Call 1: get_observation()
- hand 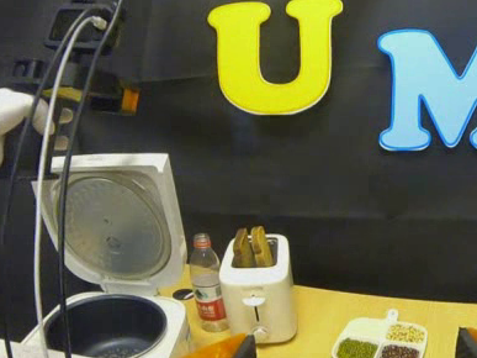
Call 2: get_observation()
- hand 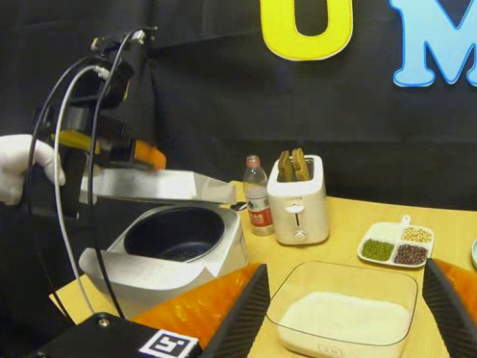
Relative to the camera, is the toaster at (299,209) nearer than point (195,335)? No
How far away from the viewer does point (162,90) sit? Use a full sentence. From the viewpoint of this photo, point (162,90) is 109.9 centimetres away.
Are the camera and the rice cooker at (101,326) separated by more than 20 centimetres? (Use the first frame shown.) Yes
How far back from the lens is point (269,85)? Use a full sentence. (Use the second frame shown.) The distance between the lens and point (269,85) is 87.7 centimetres.
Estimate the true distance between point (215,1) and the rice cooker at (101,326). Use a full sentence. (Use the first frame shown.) In the real scene, point (215,1) and the rice cooker at (101,326) are separated by 83.1 centimetres, point to point.
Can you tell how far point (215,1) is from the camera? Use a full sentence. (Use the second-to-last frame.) As far as I can tell, point (215,1) is 90.3 centimetres from the camera.
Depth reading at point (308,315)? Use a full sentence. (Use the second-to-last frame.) From the lens, point (308,315) is about 75.7 centimetres away.
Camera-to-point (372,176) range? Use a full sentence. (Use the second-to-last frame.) As far as I can tell, point (372,176) is 82.3 centimetres from the camera.
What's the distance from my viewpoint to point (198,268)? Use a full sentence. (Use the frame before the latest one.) The distance from the camera to point (198,268) comes out to 70.1 centimetres.
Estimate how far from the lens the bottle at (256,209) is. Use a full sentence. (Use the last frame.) The bottle at (256,209) appears at a camera distance of 72.0 centimetres.
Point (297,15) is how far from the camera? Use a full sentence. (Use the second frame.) Relative to the camera, point (297,15) sits at a depth of 75.3 centimetres.
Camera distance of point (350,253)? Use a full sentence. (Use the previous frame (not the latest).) The range from the camera to point (350,253) is 87.0 centimetres.
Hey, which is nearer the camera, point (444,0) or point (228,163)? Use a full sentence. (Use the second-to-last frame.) Between point (228,163) and point (444,0), the nearer to the camera turns out to be point (444,0).
